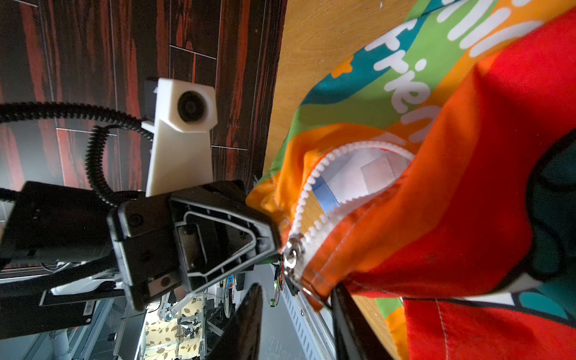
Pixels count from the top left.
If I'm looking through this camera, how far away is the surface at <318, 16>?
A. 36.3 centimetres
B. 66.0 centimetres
A.
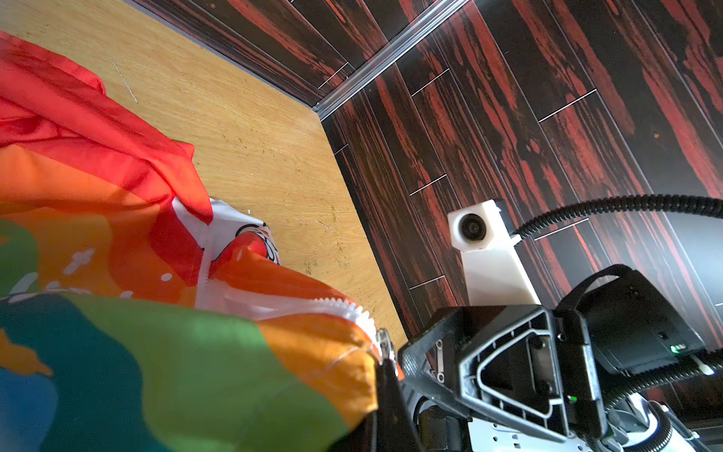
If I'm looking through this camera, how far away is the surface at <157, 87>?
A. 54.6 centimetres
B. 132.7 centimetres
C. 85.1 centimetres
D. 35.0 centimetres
D.
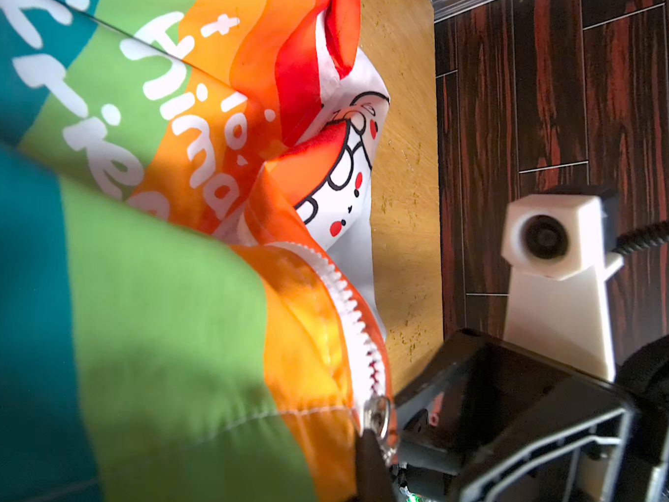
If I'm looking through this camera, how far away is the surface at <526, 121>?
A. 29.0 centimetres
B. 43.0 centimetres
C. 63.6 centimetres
C.
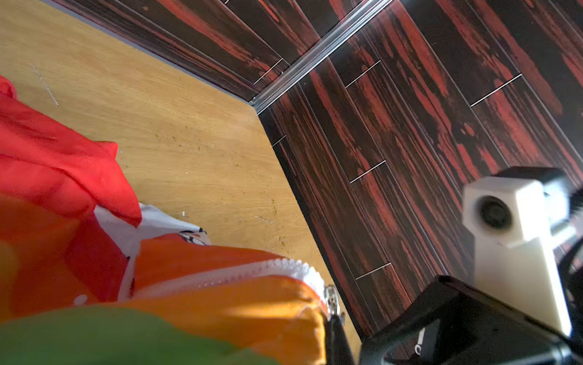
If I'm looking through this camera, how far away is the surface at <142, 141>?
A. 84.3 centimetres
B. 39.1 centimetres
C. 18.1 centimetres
B.
